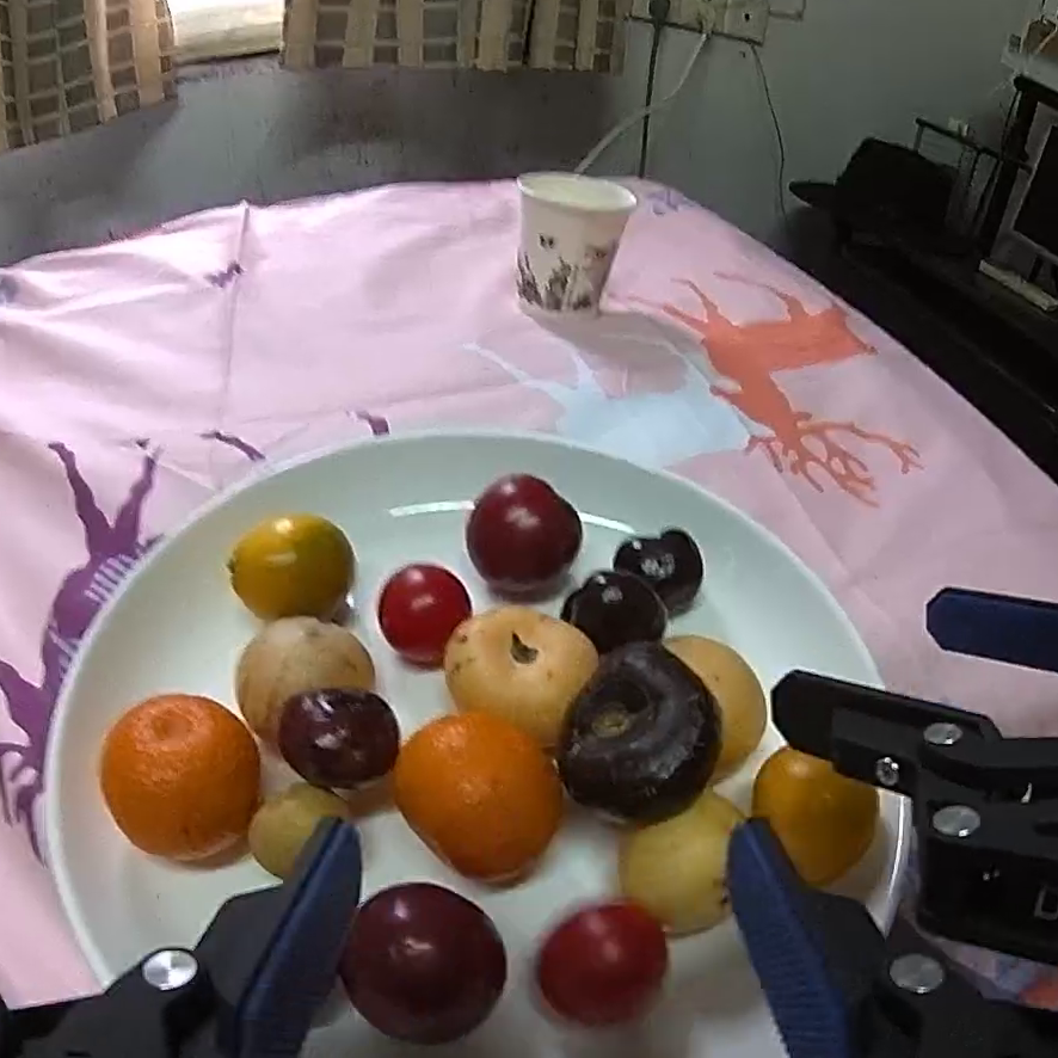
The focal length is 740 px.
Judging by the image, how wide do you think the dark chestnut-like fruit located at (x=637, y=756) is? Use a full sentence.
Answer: The dark chestnut-like fruit located at (x=637, y=756) has a width of 4.0 cm.
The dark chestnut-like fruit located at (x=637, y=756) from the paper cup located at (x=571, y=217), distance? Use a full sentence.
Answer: From the dark chestnut-like fruit located at (x=637, y=756) to the paper cup located at (x=571, y=217) it is 32.6 cm.
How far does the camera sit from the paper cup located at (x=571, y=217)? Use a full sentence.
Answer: In this image, the depth of the paper cup located at (x=571, y=217) is roughly 36.5 cm.
